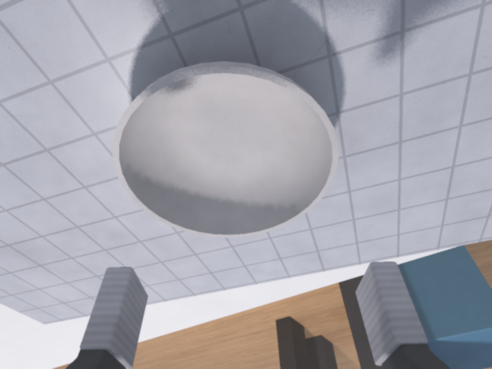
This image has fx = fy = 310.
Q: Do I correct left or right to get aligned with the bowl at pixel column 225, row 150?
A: left
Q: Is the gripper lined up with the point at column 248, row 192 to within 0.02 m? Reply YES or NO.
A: NO
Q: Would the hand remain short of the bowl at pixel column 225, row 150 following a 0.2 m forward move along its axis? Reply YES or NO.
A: NO
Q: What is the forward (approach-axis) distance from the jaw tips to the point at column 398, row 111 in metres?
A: 0.096
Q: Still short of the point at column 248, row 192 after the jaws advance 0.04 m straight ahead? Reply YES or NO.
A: YES
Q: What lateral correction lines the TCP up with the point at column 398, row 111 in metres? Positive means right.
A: 0.085
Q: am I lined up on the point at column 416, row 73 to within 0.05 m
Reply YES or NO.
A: NO
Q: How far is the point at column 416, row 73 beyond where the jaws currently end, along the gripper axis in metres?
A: 0.096
